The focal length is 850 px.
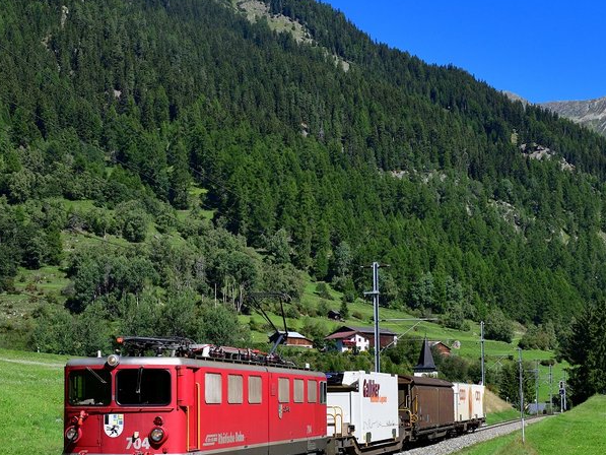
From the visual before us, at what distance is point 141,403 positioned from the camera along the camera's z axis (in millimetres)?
21185

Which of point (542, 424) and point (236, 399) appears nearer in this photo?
point (236, 399)

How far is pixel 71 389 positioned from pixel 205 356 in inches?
146

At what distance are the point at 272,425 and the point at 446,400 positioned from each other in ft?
107

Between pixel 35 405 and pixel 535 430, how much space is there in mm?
33530

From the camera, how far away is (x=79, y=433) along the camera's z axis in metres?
21.4

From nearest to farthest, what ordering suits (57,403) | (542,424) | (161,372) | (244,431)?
(161,372), (244,431), (57,403), (542,424)

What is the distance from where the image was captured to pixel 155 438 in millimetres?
20623

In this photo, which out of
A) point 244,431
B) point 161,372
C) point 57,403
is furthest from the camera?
point 57,403

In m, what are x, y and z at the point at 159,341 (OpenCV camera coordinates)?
(-3.88, 3.12, 22.91)

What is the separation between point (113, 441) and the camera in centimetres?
2095

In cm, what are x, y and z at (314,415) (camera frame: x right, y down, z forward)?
(44, 736, 3258)

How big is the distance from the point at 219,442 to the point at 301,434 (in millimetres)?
8320

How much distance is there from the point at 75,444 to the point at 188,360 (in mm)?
3527

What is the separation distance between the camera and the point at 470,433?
6765cm

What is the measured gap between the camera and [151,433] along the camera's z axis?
20.7 meters

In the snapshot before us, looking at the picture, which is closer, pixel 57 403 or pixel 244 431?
pixel 244 431

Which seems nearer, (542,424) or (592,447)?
(592,447)

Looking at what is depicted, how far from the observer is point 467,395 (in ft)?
219

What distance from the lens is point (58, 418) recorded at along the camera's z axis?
34311mm

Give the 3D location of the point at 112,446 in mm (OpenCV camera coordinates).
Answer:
(-4764, 5478, 20930)

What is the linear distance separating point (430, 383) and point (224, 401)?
31.6 meters

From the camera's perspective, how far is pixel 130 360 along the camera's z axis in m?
21.5
